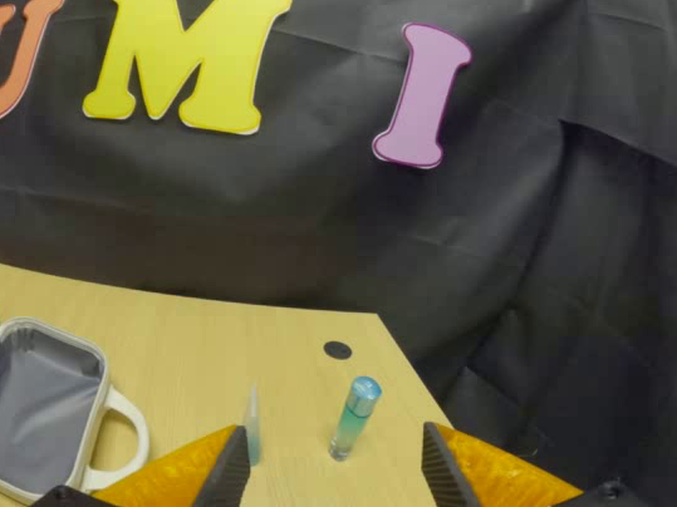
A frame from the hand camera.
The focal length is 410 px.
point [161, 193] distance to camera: 0.703 m
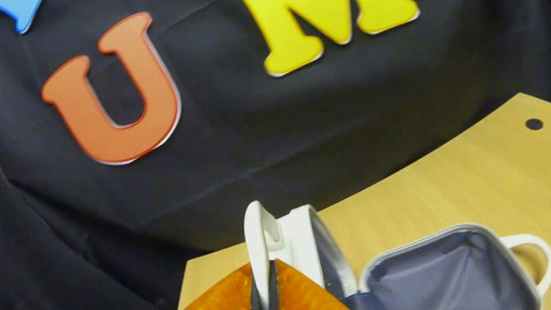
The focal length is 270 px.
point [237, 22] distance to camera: 0.405 m
